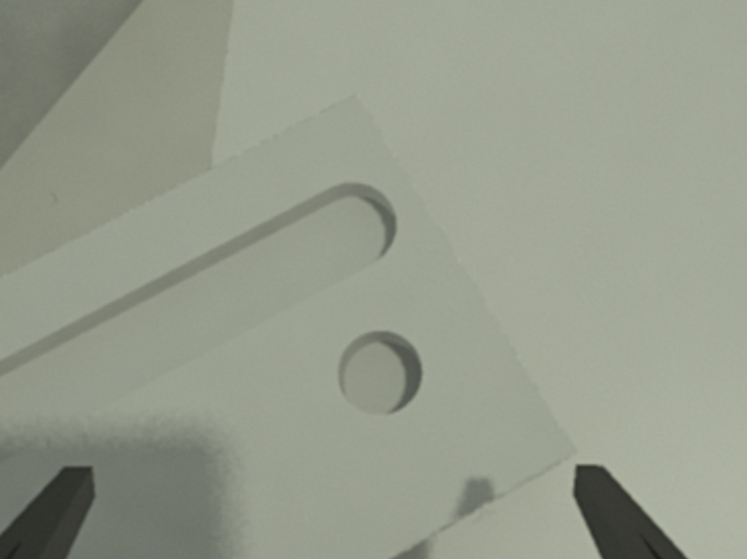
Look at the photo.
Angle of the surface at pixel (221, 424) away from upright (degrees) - 90°
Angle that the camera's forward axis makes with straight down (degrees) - 19°
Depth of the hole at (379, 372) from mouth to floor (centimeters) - 0.9 centimeters
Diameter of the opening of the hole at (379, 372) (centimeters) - 1.6 centimeters
